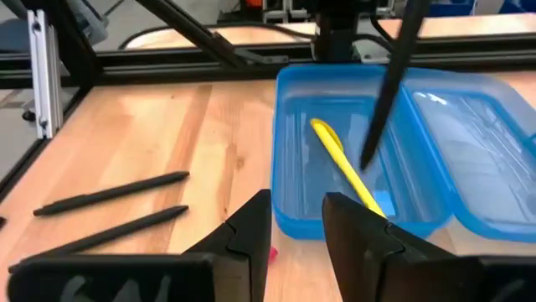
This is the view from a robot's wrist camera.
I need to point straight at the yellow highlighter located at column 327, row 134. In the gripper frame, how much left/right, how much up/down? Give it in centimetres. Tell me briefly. The gripper should go 5.0 cm right and 2.8 cm down.
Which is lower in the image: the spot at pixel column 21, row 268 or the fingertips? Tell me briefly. The spot at pixel column 21, row 268 is lower in the image.
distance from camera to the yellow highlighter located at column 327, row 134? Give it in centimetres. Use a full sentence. The scene depth at the yellow highlighter located at column 327, row 134 is 28.8 cm.
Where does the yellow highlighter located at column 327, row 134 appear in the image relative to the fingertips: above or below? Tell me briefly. In the image, the yellow highlighter located at column 327, row 134 is above the fingertips.
